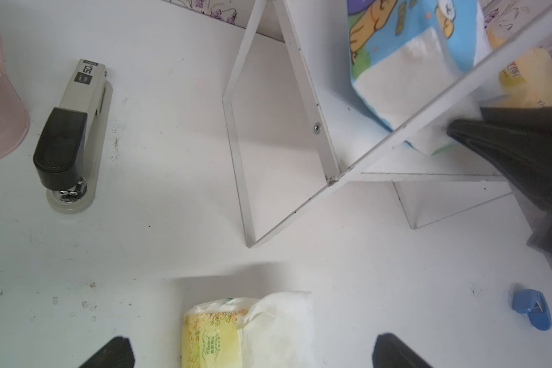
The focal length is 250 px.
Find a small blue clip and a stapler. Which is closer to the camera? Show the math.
Small blue clip: pixel (528, 299), depth ≈ 41.6 cm
Stapler: pixel (67, 154), depth ≈ 20.2 cm
Depths: 20.2 < 41.6
Answer: stapler
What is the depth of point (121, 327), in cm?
21.8
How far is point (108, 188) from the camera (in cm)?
25.8
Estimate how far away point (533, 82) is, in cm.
23.9
